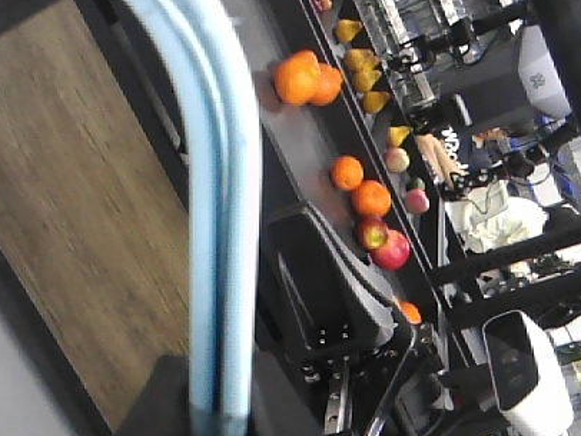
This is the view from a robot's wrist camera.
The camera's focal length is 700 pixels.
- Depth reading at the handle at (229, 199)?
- 0.3 ft
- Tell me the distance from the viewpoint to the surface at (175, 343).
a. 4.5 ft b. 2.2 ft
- a.
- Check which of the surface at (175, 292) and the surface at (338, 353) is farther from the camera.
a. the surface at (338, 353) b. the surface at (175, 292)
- b.
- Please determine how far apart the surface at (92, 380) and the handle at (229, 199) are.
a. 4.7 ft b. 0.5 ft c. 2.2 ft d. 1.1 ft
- a.
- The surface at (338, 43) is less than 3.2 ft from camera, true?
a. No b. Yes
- a.
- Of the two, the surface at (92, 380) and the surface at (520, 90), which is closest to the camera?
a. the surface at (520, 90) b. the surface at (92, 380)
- b.
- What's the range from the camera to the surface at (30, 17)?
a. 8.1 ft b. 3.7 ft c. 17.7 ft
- b.
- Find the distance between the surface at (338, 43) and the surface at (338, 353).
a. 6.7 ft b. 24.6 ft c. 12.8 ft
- a.
